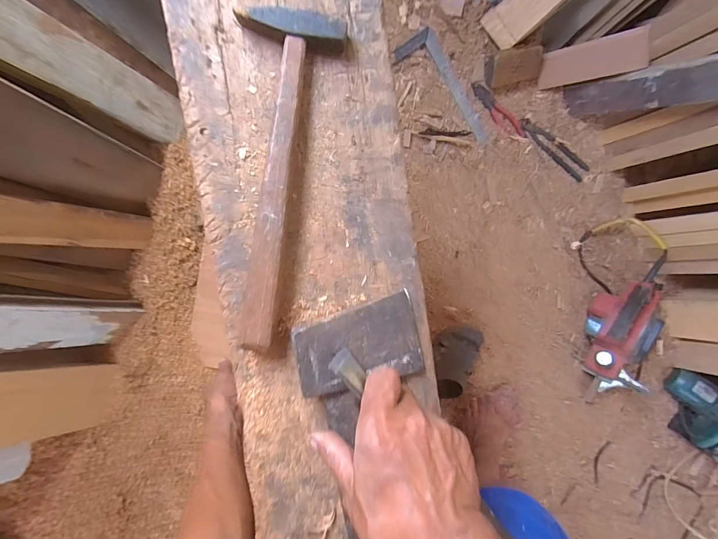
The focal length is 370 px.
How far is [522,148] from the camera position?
93.5cm

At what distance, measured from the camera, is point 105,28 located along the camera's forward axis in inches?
23.31

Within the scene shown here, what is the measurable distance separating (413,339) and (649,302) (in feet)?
2.824

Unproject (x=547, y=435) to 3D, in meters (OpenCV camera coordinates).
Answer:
(0.527, 0.464, 1.024)

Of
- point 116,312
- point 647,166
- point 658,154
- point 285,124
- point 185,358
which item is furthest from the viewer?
point 647,166

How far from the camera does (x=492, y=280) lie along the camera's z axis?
98.4 centimetres

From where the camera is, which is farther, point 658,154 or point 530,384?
point 530,384

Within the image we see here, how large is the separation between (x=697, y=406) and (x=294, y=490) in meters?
1.176

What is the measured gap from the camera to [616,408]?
3.346ft

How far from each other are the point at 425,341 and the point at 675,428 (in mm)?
1168

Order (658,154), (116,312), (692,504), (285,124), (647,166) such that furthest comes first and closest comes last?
1. (692,504)
2. (647,166)
3. (658,154)
4. (116,312)
5. (285,124)

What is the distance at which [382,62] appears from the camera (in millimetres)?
322

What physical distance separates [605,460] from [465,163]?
923 mm

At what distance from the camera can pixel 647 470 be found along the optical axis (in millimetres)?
1069

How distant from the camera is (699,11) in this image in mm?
677

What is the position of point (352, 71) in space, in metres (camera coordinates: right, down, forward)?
(-0.005, -0.175, 0.322)

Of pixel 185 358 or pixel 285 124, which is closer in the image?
pixel 285 124

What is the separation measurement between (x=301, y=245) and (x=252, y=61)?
0.538 ft

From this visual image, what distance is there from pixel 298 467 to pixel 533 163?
2.983 ft

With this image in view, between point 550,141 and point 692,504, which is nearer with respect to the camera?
point 550,141

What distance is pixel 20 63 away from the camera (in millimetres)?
492

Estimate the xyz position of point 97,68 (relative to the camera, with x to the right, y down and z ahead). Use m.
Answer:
(-0.413, -0.317, 0.577)

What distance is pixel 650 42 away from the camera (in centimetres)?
74.7
